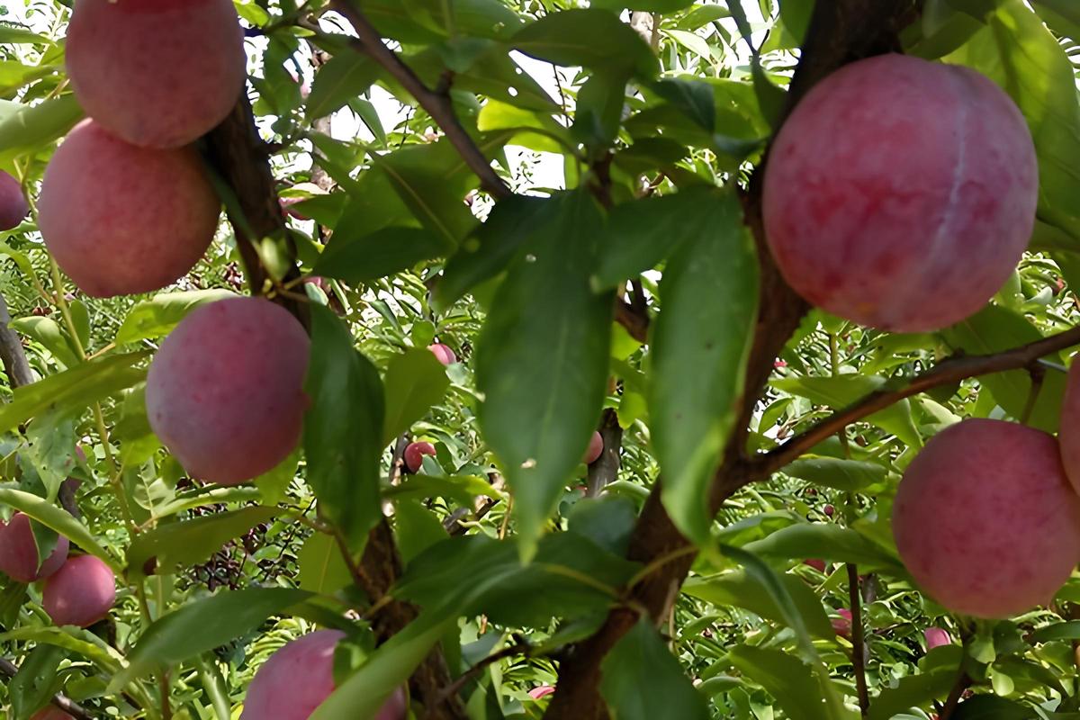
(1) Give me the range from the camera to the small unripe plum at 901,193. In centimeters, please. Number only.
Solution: 28.7
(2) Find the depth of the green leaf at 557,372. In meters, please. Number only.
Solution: 0.285
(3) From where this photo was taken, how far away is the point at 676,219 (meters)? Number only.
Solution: 0.303
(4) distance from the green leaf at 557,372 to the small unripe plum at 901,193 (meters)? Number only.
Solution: 0.075
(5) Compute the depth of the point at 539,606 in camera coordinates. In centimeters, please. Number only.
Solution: 35.6
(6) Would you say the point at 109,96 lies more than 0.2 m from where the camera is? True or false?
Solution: True.
